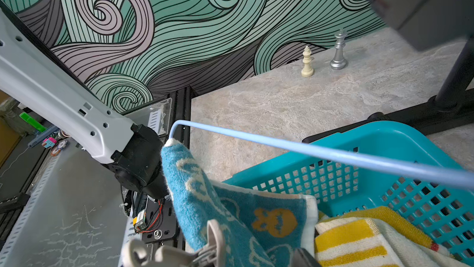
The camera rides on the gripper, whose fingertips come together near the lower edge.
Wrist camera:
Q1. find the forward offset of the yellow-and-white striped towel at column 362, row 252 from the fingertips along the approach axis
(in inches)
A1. approximately 2.4 in

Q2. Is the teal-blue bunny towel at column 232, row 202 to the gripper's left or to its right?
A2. right

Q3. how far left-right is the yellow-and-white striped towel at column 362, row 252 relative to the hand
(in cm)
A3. right by 13.4 cm

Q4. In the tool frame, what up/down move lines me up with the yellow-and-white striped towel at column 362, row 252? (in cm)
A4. down by 7.7 cm

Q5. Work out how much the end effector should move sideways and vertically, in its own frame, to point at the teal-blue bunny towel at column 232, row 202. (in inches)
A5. right by 0.8 in and down by 3.0 in

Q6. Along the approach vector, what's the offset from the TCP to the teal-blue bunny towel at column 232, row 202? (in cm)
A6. approximately 12.2 cm

